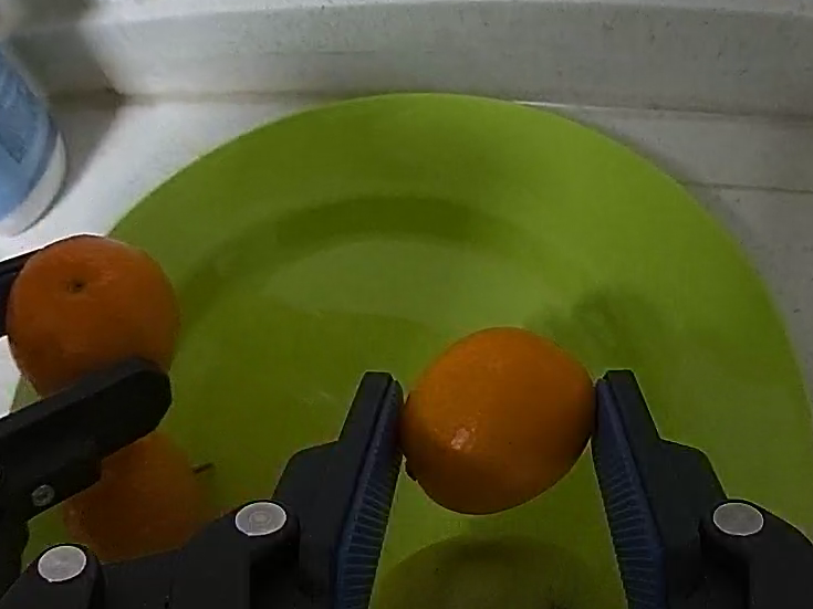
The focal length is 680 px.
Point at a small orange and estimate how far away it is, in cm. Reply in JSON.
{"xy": [496, 416], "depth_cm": 10.9}
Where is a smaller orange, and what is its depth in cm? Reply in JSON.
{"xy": [145, 506], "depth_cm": 13.2}
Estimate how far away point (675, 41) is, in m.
0.198
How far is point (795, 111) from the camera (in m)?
0.208
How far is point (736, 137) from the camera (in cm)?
21.1
